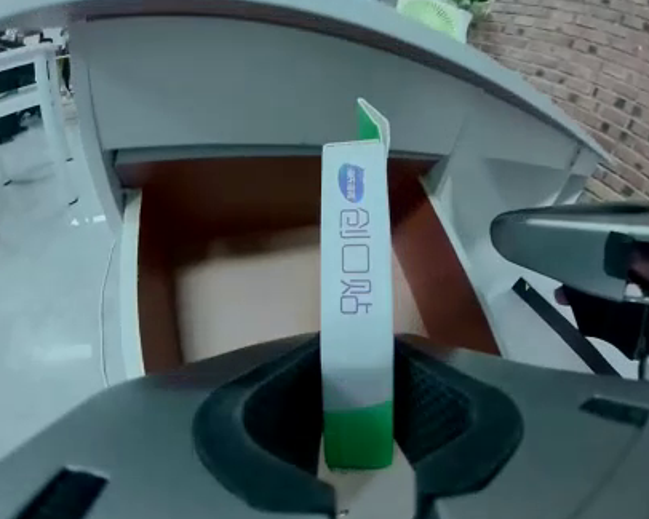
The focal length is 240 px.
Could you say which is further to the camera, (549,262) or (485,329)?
(485,329)

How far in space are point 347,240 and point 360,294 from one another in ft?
0.064

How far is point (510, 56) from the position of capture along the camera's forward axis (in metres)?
0.677

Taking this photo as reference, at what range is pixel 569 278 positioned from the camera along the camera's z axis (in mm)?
83

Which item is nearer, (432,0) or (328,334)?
(328,334)

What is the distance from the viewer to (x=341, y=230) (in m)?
0.086

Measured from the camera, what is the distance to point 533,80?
646 millimetres

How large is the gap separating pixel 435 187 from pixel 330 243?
0.233 metres

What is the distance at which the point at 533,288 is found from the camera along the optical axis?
2.944 feet

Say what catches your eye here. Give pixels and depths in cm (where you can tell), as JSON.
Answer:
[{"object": "box", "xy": [355, 264], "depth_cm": 8.5}, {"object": "open drawer", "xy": [235, 278]}]

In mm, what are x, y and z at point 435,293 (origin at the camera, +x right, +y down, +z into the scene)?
(134, 44, 280)

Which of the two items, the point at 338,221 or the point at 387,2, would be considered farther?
the point at 387,2

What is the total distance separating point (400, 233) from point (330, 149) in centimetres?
24.4

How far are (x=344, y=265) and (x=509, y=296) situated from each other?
1.219 m

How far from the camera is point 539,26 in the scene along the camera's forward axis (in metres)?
0.493

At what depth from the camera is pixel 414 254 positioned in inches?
11.65

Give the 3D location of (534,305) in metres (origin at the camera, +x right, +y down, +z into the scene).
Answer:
(0.960, 0.262, 0.904)

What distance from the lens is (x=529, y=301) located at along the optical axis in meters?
0.919
